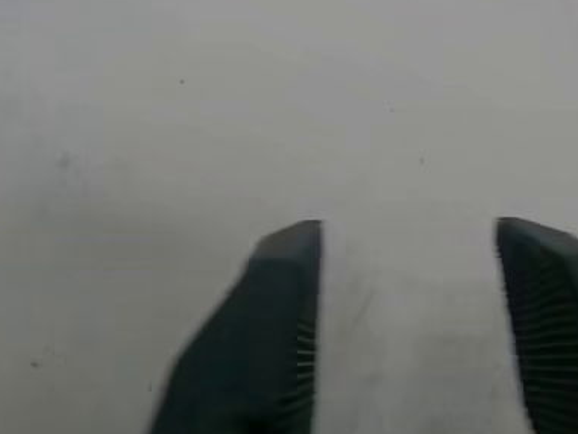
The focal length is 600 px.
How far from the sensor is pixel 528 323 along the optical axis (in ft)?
0.27

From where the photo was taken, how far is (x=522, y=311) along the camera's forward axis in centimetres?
8.6

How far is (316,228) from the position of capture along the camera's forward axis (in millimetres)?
92

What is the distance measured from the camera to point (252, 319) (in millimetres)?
69

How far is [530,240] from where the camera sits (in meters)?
0.09

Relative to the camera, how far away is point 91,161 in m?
0.19

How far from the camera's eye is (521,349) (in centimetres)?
8.6
